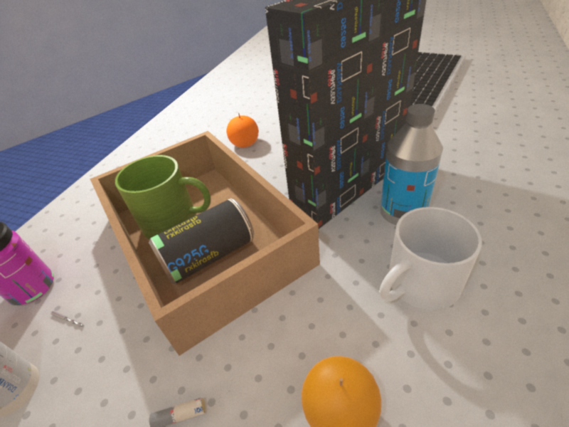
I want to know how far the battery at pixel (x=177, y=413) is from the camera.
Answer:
324 mm
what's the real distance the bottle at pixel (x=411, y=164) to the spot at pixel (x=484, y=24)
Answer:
945 mm
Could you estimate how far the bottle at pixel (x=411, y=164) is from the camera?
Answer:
414 mm
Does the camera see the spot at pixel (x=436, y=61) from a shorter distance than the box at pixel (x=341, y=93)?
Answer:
Nope
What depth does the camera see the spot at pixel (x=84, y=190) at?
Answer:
631 mm
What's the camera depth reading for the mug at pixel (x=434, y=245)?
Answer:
427 mm
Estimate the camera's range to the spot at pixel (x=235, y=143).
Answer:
656 mm
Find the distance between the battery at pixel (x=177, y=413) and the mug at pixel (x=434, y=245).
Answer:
340 mm
